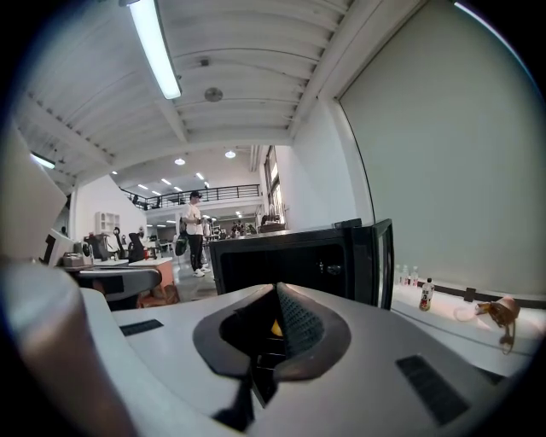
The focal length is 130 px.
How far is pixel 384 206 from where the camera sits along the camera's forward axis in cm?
104.8

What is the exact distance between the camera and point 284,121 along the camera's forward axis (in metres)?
2.093

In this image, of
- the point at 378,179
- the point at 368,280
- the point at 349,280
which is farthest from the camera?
the point at 378,179

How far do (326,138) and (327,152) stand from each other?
0.178 metres

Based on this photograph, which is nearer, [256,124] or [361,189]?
[361,189]

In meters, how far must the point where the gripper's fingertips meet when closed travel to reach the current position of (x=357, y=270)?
0.198

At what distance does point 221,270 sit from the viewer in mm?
342

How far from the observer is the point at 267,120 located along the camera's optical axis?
2.027 meters

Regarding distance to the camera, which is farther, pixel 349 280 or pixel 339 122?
pixel 339 122

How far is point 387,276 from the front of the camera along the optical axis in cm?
40.0

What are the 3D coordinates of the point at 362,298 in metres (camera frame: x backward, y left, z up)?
(-0.201, -0.168, -0.151)

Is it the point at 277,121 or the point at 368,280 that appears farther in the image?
the point at 277,121

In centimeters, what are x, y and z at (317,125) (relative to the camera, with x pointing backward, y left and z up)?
(-151.2, -58.6, 133.1)

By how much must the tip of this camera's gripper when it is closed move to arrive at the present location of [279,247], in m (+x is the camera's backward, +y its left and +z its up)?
(-0.194, -0.016, -0.010)

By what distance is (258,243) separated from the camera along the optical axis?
0.315 meters

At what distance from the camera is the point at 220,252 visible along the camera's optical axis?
1.130 feet

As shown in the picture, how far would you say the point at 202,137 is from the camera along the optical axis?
1.903 m

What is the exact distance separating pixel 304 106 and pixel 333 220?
1.773 meters

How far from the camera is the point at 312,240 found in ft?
0.923

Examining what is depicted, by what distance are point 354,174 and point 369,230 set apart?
127.5cm

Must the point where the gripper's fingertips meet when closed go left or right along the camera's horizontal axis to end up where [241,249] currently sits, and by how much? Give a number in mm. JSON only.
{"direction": "left", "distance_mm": 81}

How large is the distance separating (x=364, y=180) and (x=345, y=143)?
456 millimetres

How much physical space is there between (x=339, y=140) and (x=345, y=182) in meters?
0.472

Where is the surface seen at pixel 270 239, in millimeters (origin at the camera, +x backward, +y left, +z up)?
(-306, 14, -45)

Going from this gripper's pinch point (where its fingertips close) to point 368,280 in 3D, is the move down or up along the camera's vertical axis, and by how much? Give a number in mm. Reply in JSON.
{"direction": "down", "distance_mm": 56}

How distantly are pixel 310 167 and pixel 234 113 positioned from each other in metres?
1.553

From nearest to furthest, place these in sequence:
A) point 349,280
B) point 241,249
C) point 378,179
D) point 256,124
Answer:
point 349,280 < point 241,249 < point 378,179 < point 256,124
